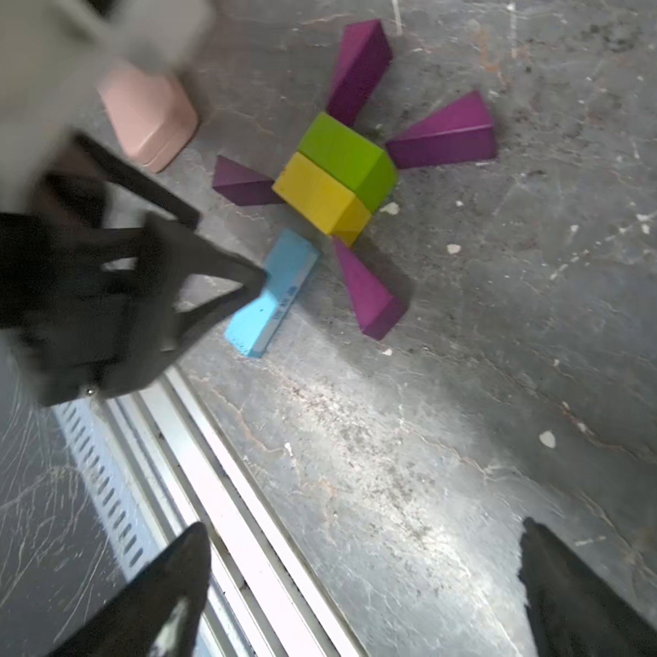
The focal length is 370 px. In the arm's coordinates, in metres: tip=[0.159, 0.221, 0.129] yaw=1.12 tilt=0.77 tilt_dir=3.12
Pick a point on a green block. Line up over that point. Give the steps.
Green block: pixel (334, 147)
Spot straight below the gripper: (454, 476)
Offset right in the image ~ -0.062 m
Offset up in the image ~ 0.186 m
Image right, in the arm's axes = (cos(yaw), sin(yaw)) = (cos(1.12), sin(1.12)) = (0.436, 0.900)
Image up, in the arm's axes = (-sin(yaw), cos(yaw)) = (-0.900, 0.436)
Move = offset right * image right + offset up * image up = -0.062 * (0.436, 0.900) + 0.186 * (-0.900, 0.436) = (-0.194, 0.025) m
New position = tip + move = (0.159, 0.221) + (-0.194, 0.025) = (-0.035, 0.246) m
Distance to move = sqrt((-0.194)**2 + 0.025**2) = 0.196 m
Lined up before the move (within 0.02 m)? 0.196 >= 0.02, so no
